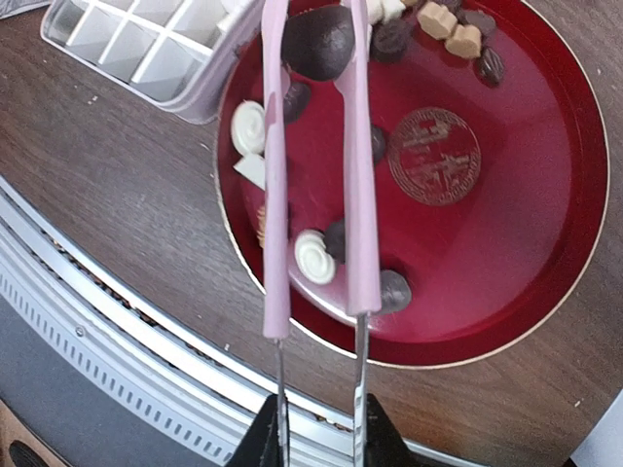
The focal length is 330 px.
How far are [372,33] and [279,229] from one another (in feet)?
0.614

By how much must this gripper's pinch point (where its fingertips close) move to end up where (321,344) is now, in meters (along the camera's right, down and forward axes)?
(0.002, 0.034, 0.154)

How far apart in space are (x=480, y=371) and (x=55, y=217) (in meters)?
0.411

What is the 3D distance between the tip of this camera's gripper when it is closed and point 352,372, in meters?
0.169

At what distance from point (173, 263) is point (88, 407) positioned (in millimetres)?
218

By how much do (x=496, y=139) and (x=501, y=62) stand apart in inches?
2.39

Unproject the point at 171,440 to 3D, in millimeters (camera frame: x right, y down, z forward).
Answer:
(-145, 210, 264)

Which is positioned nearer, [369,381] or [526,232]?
[526,232]

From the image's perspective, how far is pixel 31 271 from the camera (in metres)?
0.253

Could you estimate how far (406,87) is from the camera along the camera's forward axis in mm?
216

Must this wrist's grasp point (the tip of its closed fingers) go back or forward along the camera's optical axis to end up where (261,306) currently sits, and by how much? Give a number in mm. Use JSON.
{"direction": "forward", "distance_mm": 153}

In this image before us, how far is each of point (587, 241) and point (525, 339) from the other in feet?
0.323

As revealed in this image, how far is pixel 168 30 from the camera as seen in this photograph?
0.174 metres

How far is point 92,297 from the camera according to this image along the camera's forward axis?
0.254 meters

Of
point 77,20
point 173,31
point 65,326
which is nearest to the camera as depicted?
point 173,31

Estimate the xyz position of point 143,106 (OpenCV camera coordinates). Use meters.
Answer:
(-0.141, -0.101, 0.231)

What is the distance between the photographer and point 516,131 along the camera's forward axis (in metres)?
0.215

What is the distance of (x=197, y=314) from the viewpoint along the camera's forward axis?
0.249 m

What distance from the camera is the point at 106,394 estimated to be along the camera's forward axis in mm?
262

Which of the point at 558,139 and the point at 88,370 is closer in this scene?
the point at 558,139

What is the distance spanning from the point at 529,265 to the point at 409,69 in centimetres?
17.8

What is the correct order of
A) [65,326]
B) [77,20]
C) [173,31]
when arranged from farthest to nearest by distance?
1. [65,326]
2. [77,20]
3. [173,31]

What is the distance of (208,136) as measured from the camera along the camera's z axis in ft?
0.759

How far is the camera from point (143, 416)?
262mm

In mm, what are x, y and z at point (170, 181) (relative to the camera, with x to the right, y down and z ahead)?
(-112, -38, 237)

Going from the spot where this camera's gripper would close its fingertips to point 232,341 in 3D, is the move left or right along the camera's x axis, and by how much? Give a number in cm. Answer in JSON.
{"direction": "left", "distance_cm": 6.9}

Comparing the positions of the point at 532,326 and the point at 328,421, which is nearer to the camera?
the point at 532,326
